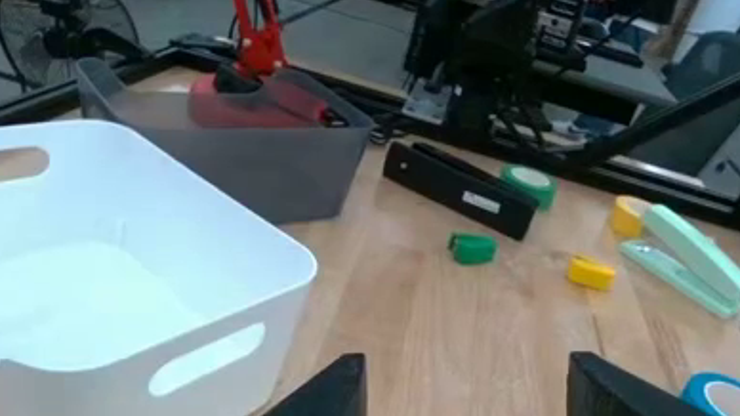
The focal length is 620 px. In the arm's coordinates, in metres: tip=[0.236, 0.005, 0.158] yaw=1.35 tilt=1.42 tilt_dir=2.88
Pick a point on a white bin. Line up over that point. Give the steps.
White bin: pixel (98, 291)
Going straight down, the gripper lands: below the image
Error right in the image ≈ -0.157 m
Error up in the image ≈ 0.227 m
Image right, in the arm's axes = (cos(yaw), sin(yaw)) = (cos(1.35), sin(1.35)) = (0.219, 0.976)
Image up, in the arm's axes = (-sin(yaw), cos(yaw)) = (-0.976, 0.219)
Move = error right * image right + error up * image up = -0.157 * (0.219, 0.976) + 0.227 * (-0.976, 0.219) = (-0.256, -0.104) m
New position = tip + move = (0.236, 0.005) + (-0.256, -0.104) = (-0.020, -0.099) m
Distance to move = sqrt((-0.256)^2 + (-0.104)^2) = 0.276 m
Lined up already (within 0.02 m)? 0.276 >= 0.02, so no
